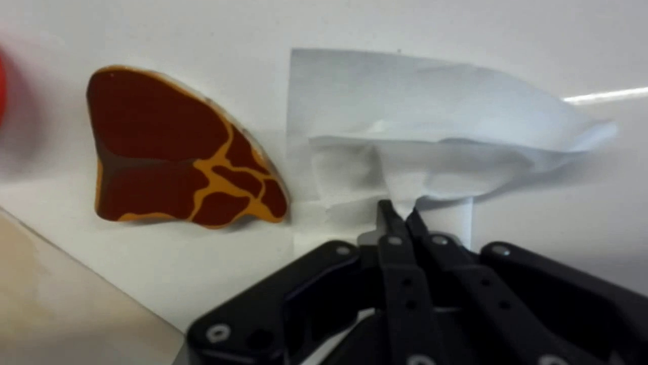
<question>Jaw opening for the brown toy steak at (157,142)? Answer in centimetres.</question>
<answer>6.9 cm</answer>
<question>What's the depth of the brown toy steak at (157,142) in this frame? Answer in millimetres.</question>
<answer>152 mm</answer>
